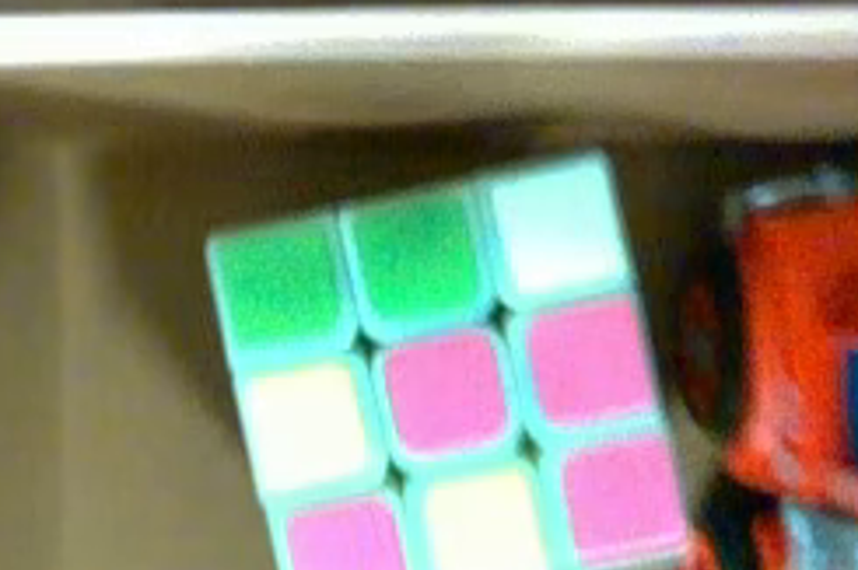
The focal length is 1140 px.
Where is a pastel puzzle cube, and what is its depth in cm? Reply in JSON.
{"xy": [432, 326], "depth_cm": 15.9}
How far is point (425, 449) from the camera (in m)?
0.16
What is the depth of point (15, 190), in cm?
19.4
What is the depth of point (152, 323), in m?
0.22
